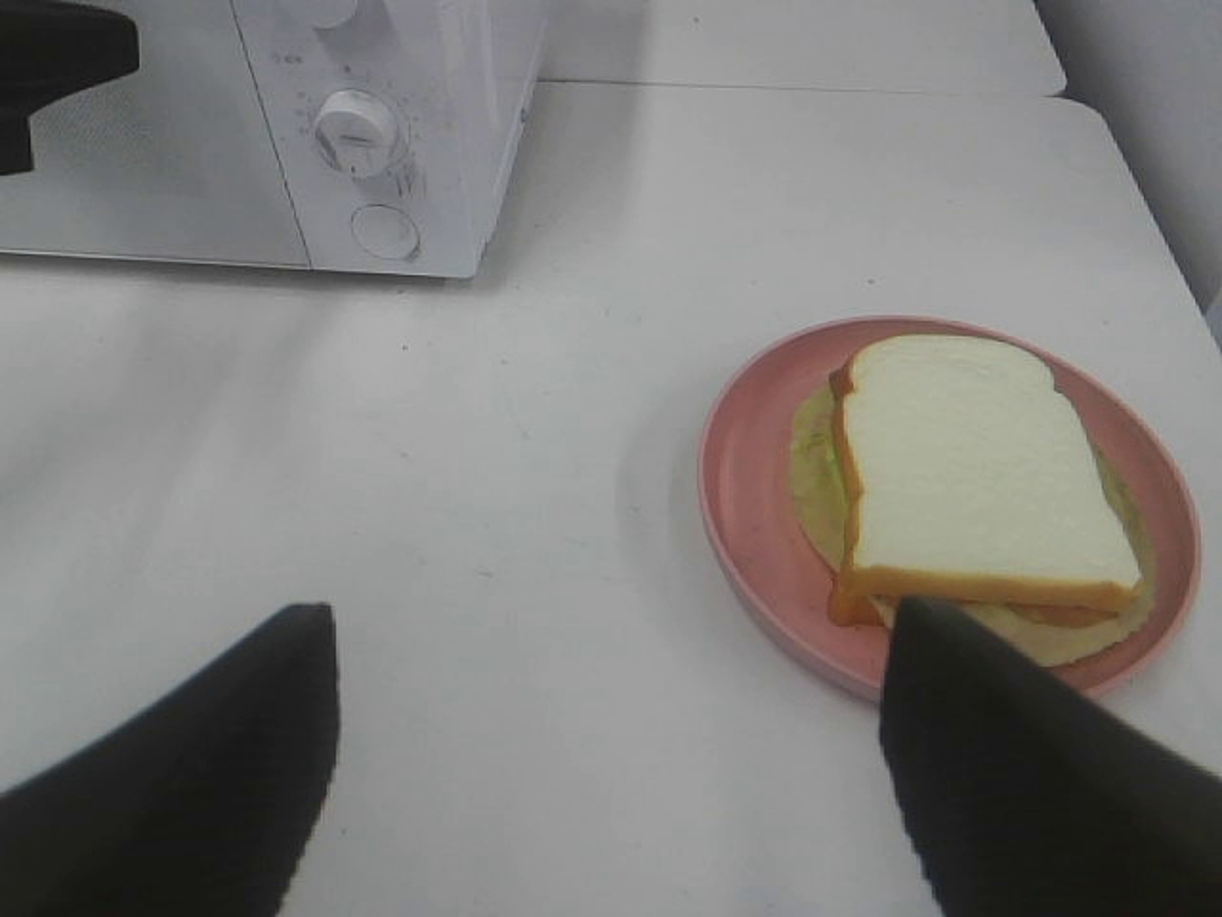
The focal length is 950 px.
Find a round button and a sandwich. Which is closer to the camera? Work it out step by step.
Round button: at (384, 230), depth ≈ 51.1 cm
Sandwich: at (948, 478), depth ≈ 38.8 cm
Depths: 38.8 < 51.1
Answer: sandwich
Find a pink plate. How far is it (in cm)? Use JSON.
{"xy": [783, 581], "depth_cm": 40.9}
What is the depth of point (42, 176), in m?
0.51
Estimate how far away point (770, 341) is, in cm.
52.1
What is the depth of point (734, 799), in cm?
35.4
